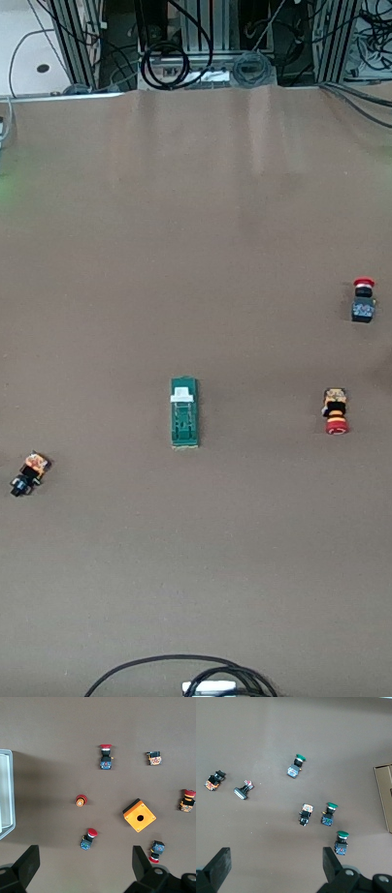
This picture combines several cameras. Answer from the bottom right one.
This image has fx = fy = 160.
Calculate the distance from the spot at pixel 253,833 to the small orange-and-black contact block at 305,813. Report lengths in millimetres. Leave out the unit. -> 203
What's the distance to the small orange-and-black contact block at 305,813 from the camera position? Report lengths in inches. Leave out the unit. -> 21.8
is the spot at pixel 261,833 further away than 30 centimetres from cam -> Yes.
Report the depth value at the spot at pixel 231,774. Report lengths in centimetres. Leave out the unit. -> 56.0
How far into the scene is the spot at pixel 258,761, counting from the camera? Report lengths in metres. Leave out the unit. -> 0.559
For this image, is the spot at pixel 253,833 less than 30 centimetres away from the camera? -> No.
